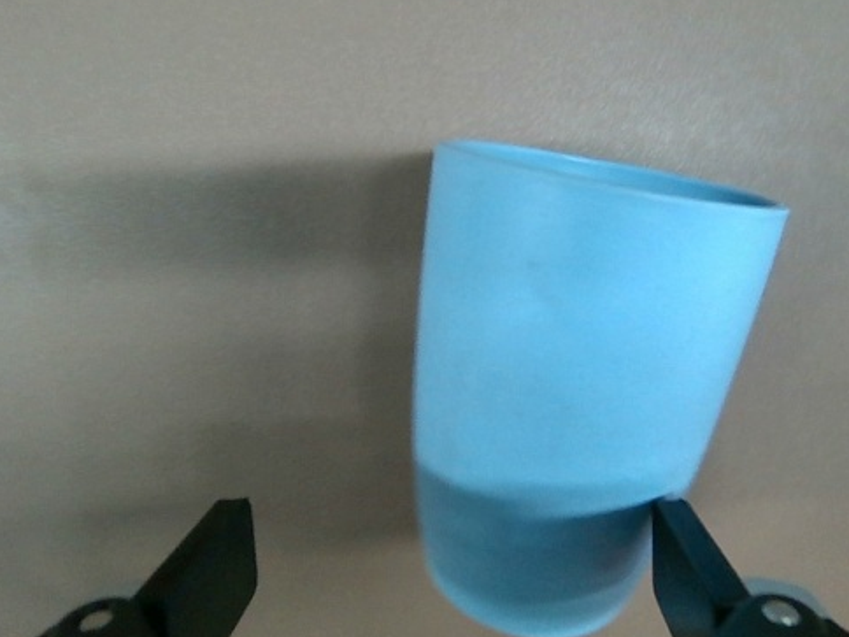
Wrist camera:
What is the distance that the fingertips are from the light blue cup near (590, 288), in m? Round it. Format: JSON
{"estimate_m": 0.07}
